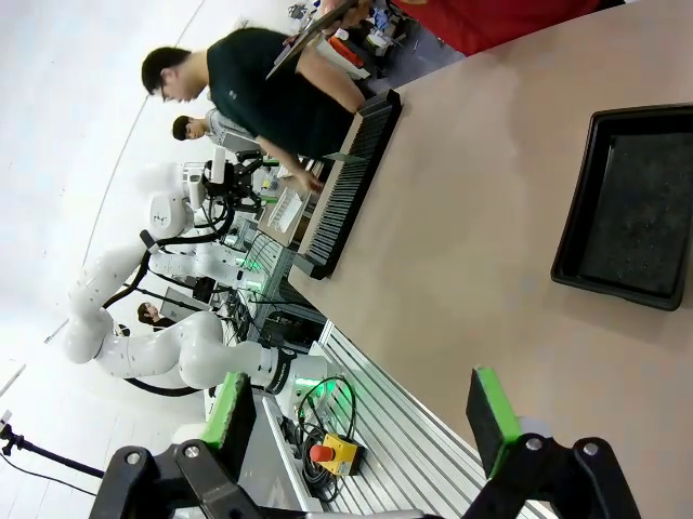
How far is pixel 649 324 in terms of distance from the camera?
24.8cm

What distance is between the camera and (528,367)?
1.140 feet

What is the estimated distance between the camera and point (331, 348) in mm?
1082

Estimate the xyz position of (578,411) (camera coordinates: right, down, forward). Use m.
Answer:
(0.199, 0.124, 0.279)

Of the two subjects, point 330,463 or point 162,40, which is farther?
point 162,40

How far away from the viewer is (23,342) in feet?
10.88

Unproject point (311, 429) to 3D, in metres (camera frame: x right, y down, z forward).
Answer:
(-0.096, 0.422, 0.953)

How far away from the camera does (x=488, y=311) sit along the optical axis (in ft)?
1.40

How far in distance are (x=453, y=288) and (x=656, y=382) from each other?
300mm

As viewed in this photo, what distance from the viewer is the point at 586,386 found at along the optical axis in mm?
283

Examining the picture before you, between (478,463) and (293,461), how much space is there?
0.62 metres

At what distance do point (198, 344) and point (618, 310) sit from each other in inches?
34.11

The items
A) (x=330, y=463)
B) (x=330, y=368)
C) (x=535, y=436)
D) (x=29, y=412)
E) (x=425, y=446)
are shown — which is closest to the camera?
(x=535, y=436)

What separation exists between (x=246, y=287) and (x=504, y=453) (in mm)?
2026

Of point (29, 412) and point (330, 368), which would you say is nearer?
point (330, 368)

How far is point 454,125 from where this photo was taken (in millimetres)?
634

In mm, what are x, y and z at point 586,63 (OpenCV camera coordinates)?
(306, -263, 385)

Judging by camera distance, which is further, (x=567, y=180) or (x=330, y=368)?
(x=330, y=368)

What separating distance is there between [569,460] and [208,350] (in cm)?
90.8

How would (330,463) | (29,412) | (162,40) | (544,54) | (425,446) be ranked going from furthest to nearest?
(162,40) → (29,412) → (330,463) → (425,446) → (544,54)

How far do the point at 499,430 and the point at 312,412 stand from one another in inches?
36.93

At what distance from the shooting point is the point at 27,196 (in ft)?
12.77

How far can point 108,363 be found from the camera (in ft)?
2.81
